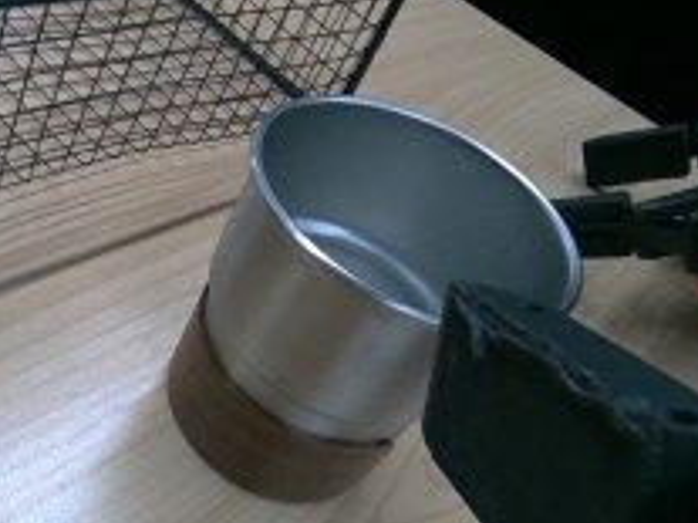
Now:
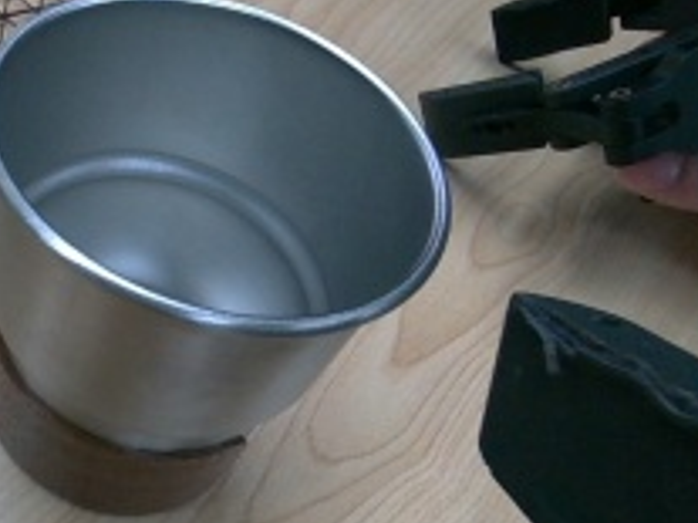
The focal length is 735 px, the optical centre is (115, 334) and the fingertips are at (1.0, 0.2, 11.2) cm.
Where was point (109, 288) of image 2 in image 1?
[343, 280]
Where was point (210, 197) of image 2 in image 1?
[366, 256]
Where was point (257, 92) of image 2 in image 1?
[424, 181]
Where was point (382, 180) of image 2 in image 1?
[520, 250]
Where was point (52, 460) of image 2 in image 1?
[234, 443]
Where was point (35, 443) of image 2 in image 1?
[218, 428]
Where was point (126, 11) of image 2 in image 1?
[335, 111]
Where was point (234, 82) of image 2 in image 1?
[406, 172]
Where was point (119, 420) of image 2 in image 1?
[304, 401]
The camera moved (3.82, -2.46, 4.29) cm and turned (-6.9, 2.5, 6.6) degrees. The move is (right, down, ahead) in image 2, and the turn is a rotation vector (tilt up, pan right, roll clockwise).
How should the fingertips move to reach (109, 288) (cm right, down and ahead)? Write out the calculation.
Same point in image 1: (343, 280)
Lens distortion: small
Corrected for the turn = (343, 280) rotated by (6.9, -2.5, -6.6) degrees = (299, 167)
Parallax in x = 299 − 109 = 190 px
Pixels from centre = 299 − 115 = 184 px
Depth = (focal length × move right − pixels from centre × move ahead) / parallax = (735 × 3.82 − 184 × 4.29) / 190 = (2807.7 − 789.36) / 190 = 2018.34 / 190 = 10.6 cm
Right of the camera = (x − centre x) × depth / focal length = (109 − 115) × 10.6 / 735 = -0.1 cm
Down from the camera = (y − centre y) × depth / focal length = (288 − 334) × 10.6 / 735 = -0.7 cm
From the fingertips = (right, down, depth) − fingertips = (-0.1, -0.7, 10.6) − (1.0, 0.2, 11.2) = (-1.1, -0.9, -0.6) cm
Would closing now pinch that exact spot? yes
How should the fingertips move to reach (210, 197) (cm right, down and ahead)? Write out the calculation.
Same point in image 1: (366, 256)
Lens distortion: small
Corrected for the turn = (366, 256) rotated by (6.9, -2.5, -6.6) degrees = (320, 140)
Parallax in x = 320 − 210 = 110 px
Pixels from centre = 320 − 115 = 205 px
Depth = (focal length × move right − pixels from centre × move ahead) / parallax = (735 × 3.82 − 205 × 4.29) / 110 = (2807.7 − 879.45) / 110 = 1928.25 / 110 = 17.5 cm
Right of the camera = (x − centre x) × depth / focal length = (210 − 115) × 17.5 / 735 = 2.3 cm
Down from the camera = (y − centre y) × depth / focal length = (197 − 334) × 17.5 / 735 = -3.3 cm
From the fingertips = (right, down, depth) − fingertips = (2.3, -3.3, 17.5) − (1.0, 0.2, 11.2) = (1.3, -3.5, 6.3) cm
Would closing now pinch that exact spot? no
